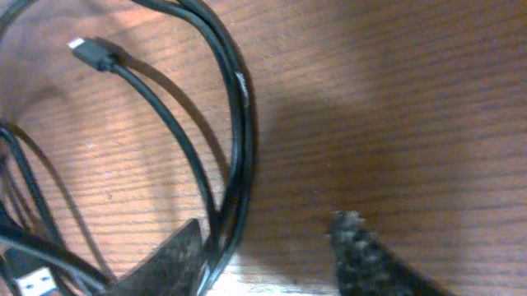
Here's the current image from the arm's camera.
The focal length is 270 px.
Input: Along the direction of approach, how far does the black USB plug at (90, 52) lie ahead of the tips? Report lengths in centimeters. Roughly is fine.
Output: 6
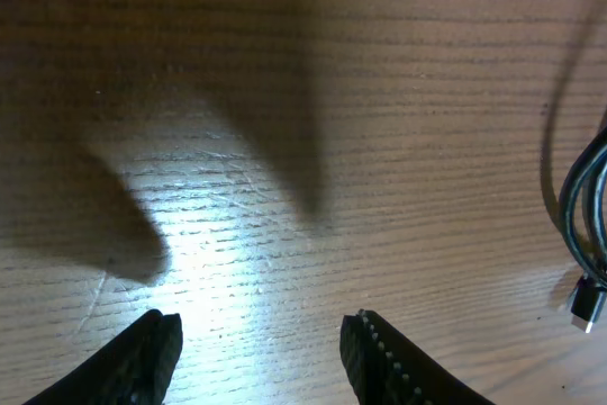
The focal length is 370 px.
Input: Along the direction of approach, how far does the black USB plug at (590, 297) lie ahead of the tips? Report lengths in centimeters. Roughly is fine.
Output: 7
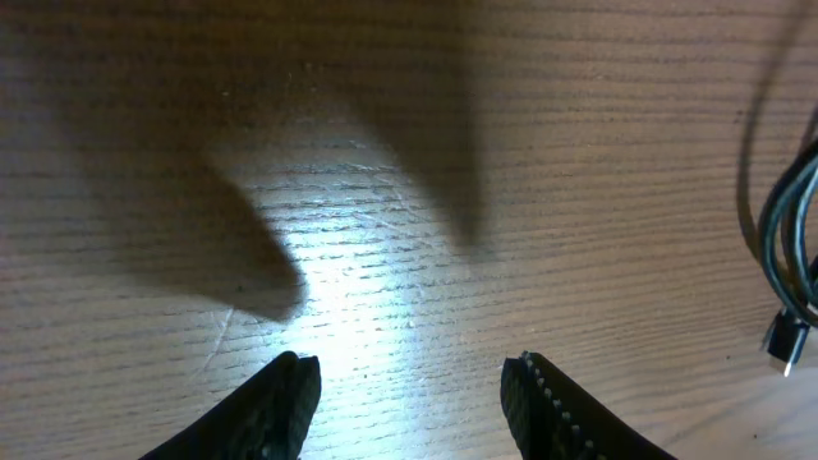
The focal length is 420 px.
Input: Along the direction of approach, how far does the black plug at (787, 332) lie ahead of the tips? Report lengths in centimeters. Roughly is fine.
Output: 7
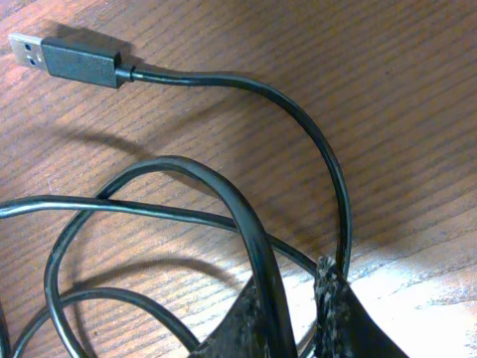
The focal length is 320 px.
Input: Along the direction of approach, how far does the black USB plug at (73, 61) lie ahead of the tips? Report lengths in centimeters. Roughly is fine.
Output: 6
